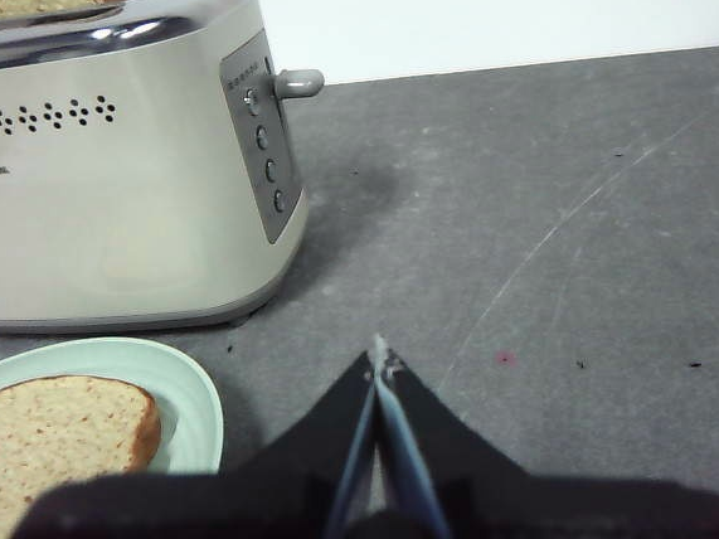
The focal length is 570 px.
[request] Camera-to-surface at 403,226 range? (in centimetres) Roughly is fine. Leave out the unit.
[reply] 43
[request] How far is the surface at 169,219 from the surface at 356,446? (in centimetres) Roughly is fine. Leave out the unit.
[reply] 24
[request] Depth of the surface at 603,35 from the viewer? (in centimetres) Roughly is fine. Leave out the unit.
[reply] 67
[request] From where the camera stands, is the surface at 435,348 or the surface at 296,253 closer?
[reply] surface at 435,348
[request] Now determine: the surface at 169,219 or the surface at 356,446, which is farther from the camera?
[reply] surface at 169,219
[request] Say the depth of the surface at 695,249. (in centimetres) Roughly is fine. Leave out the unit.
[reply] 35
